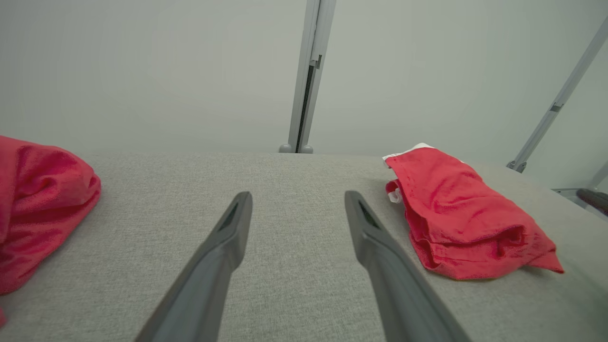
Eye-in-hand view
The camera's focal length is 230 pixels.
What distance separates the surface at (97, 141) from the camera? around 23.5 inches
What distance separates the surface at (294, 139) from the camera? around 28.9 inches
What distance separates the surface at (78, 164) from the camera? around 7.2 inches
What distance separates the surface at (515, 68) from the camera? around 29.4 inches
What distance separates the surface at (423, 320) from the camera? around 2.1 inches
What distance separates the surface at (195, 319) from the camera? around 2.1 inches
